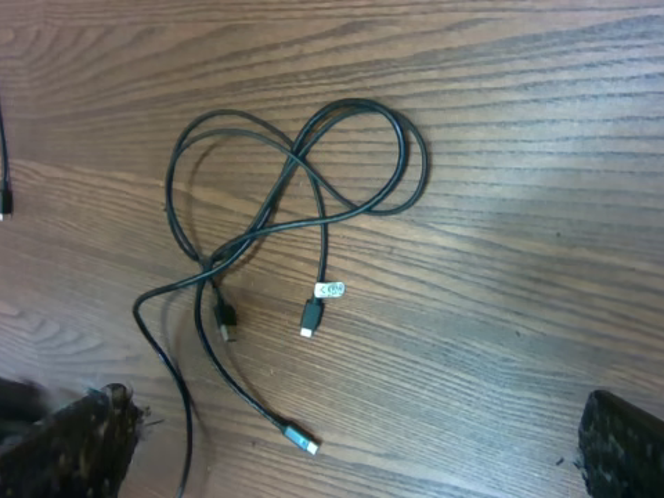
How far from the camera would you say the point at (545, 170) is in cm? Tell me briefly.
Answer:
The range from the camera to the point at (545, 170) is 23.8 cm.
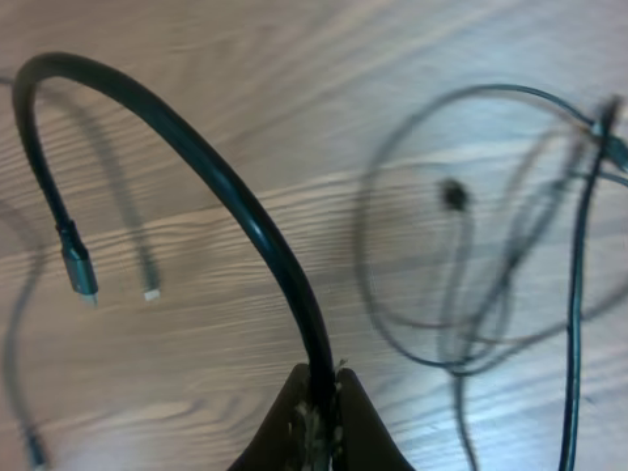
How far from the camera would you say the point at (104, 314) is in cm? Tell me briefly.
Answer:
The range from the camera to the point at (104, 314) is 38.3 cm.
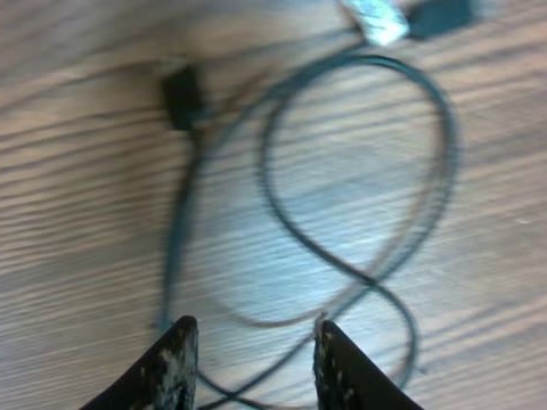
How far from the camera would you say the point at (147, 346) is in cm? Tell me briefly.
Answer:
The range from the camera to the point at (147, 346) is 19.0 cm.
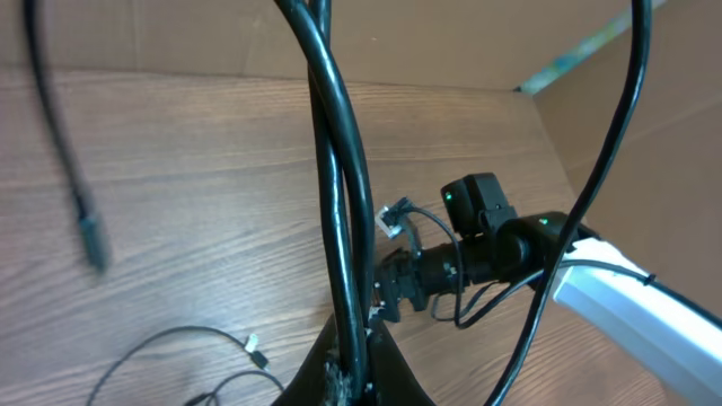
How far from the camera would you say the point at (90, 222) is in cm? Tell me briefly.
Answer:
The range from the camera to the point at (90, 222) is 43.0 cm.
